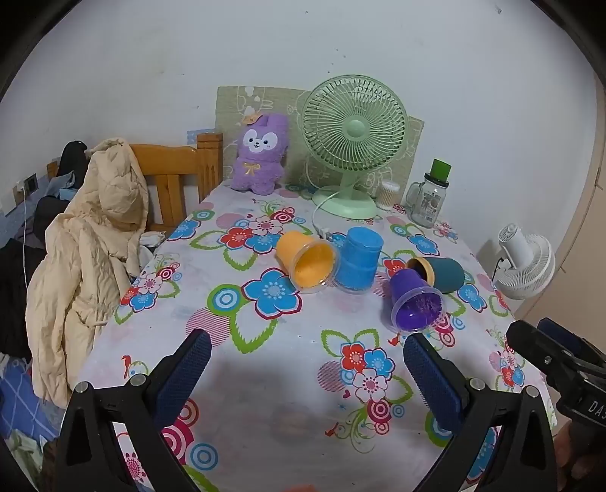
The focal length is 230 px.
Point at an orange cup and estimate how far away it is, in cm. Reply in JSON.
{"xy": [310, 260], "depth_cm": 36.0}
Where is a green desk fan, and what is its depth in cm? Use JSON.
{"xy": [354, 122], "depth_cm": 37.0}
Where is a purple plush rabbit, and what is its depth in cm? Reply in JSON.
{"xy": [264, 140], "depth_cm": 52.0}
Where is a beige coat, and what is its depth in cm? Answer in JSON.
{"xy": [118, 197], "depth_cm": 45.9}
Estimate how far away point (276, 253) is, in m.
0.37
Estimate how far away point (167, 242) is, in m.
0.37
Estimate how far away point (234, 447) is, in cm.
15.7
